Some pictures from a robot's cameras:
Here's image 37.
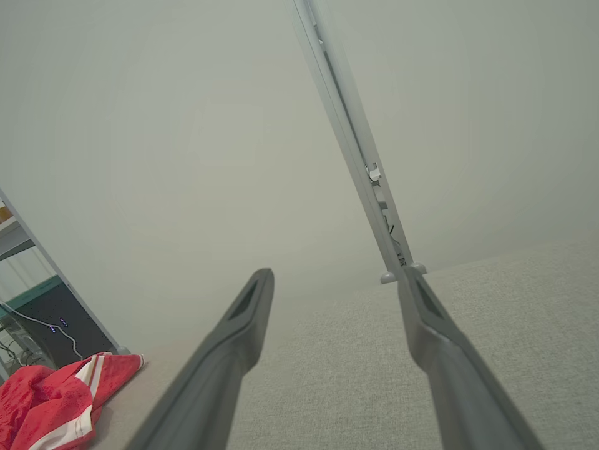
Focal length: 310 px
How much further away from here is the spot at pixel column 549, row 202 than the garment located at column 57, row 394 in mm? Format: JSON {"estimate_mm": 149}
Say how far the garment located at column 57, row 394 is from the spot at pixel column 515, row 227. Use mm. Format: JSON {"estimate_mm": 833}
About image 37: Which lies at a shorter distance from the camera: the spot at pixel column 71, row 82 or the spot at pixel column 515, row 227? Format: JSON {"estimate": "spot at pixel column 515, row 227"}
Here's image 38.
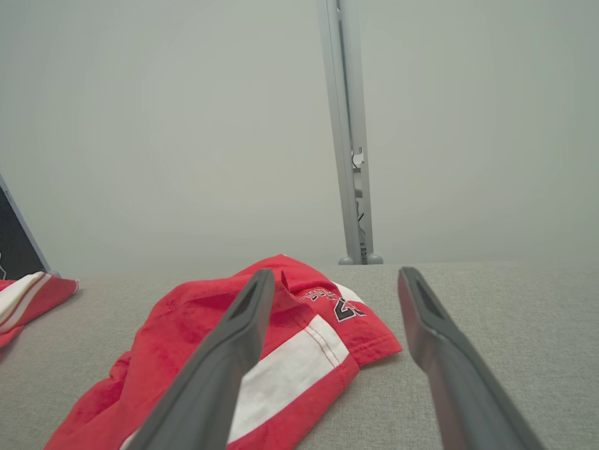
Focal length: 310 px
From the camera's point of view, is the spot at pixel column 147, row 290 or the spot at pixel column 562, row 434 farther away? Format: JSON {"estimate": "spot at pixel column 147, row 290"}
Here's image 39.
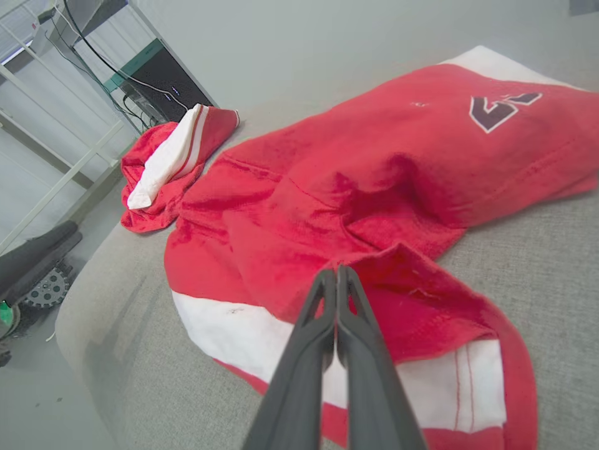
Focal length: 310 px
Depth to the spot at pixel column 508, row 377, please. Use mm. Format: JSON {"estimate_mm": 101}
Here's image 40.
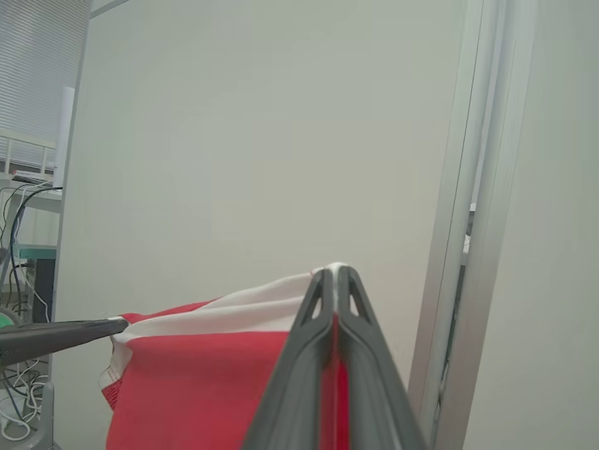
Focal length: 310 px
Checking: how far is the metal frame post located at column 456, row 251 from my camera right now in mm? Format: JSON {"estimate_mm": 333}
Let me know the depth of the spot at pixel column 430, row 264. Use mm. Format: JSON {"estimate_mm": 345}
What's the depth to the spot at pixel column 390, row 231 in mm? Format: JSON {"estimate_mm": 374}
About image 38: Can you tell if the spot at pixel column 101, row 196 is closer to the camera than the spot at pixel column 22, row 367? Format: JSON {"estimate": false}
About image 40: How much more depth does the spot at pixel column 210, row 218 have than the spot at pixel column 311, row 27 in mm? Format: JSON {"estimate_mm": 84}
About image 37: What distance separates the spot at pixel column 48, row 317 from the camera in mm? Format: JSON {"estimate_mm": 1422}
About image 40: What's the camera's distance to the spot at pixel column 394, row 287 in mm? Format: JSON {"estimate_mm": 365}
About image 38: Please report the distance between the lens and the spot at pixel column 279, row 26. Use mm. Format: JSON {"estimate_mm": 626}
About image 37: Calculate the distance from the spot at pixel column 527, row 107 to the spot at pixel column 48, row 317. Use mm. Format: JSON {"estimate_mm": 1877}
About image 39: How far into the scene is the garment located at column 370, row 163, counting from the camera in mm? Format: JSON {"estimate_mm": 134}
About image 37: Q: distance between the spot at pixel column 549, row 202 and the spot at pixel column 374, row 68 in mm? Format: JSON {"estimate_mm": 440}
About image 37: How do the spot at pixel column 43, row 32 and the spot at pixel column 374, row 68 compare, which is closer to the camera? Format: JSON {"estimate": "spot at pixel column 374, row 68"}
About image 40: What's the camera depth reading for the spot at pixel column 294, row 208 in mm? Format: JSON {"estimate_mm": 447}
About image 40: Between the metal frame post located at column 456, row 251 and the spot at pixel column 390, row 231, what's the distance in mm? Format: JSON {"estimate_mm": 81}
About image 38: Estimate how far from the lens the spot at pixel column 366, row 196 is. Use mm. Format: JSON {"estimate_mm": 692}
